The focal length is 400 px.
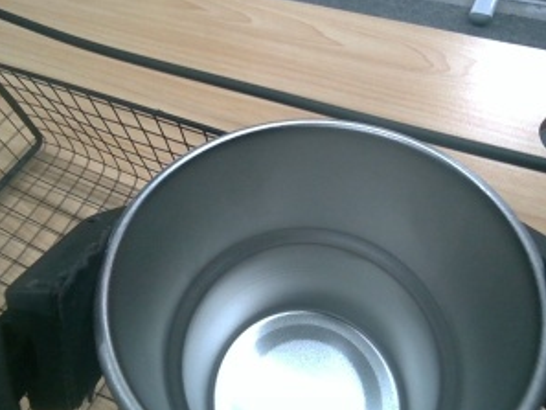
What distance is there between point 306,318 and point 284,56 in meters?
0.252

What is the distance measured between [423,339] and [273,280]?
0.138 feet

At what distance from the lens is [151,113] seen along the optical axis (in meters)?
0.179

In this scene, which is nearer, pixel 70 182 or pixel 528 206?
pixel 528 206

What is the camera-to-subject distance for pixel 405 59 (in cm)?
30.9

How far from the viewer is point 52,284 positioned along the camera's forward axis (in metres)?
0.062

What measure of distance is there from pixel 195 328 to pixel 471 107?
0.256m

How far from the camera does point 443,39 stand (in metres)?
0.321

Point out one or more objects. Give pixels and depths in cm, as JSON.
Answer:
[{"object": "steel cup", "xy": [313, 261], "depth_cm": 11.4}]

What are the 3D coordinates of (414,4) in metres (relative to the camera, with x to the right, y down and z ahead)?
(0.519, -0.736, 1.478)

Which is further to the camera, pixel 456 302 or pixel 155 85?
pixel 155 85

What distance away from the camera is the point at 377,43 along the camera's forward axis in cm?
32.2

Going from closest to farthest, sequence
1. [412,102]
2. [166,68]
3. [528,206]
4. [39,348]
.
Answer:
[39,348] < [166,68] < [528,206] < [412,102]

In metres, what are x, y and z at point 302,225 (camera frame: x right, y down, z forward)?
(0.008, 0.005, 0.108)

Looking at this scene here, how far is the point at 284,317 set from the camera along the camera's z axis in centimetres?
12.2

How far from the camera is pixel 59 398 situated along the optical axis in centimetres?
6.7

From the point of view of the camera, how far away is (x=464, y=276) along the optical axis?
87 millimetres

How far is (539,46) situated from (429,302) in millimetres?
1577
